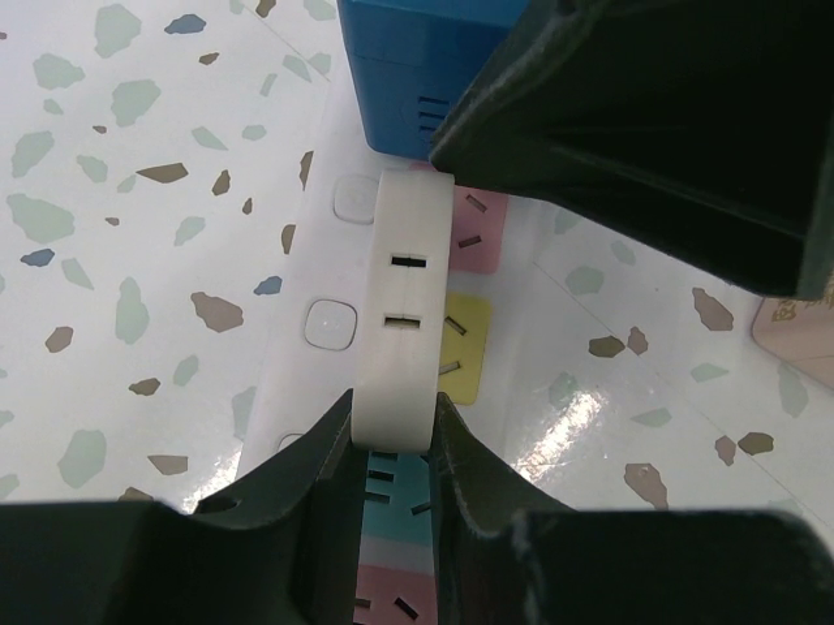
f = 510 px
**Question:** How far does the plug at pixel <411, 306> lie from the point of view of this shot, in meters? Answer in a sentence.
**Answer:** The distance between the lens and the plug at pixel <411, 306> is 0.102 m.

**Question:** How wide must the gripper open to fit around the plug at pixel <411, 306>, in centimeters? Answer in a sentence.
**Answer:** The real width of the plug at pixel <411, 306> is roughly 1.6 cm.

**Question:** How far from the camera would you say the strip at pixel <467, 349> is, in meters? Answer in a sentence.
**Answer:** From the lens, the strip at pixel <467, 349> is about 0.160 m away.

